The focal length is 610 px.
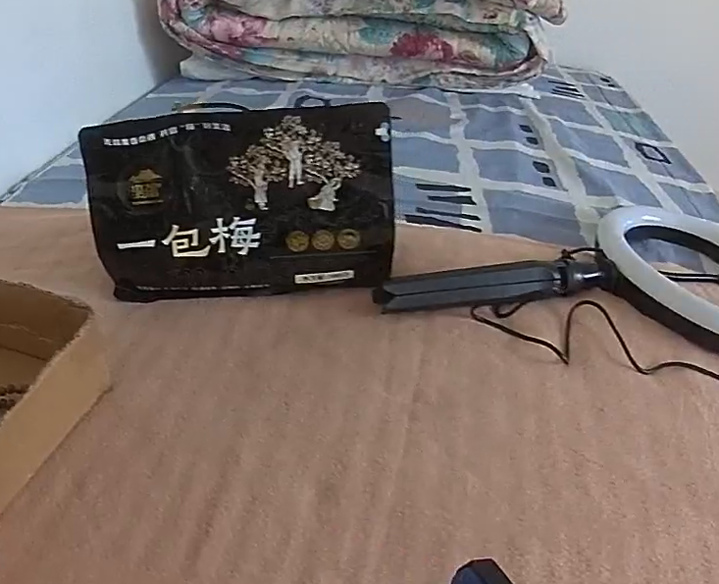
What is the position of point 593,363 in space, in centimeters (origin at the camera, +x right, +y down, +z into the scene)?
(18.4, 4.8, 44.3)

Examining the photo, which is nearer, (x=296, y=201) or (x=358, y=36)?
(x=296, y=201)

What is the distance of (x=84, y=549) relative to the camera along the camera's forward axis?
0.918 ft

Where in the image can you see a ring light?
(701, 285)

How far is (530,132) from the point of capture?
939 mm

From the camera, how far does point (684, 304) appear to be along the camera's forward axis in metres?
0.475

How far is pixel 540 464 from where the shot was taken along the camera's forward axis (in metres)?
0.357

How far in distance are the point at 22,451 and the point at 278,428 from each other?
0.520 feet

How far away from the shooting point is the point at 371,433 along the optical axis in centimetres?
37.0

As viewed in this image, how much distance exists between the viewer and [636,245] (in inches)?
24.00

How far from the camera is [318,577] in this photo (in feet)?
0.930

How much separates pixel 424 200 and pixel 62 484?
50.0 cm

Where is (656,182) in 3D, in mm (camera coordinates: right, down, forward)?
(461, -176, 834)

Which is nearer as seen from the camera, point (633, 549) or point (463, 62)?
point (633, 549)

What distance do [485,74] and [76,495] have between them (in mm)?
1035

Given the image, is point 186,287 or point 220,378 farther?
point 186,287

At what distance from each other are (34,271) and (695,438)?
58.3 cm

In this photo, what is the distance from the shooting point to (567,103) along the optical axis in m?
1.146
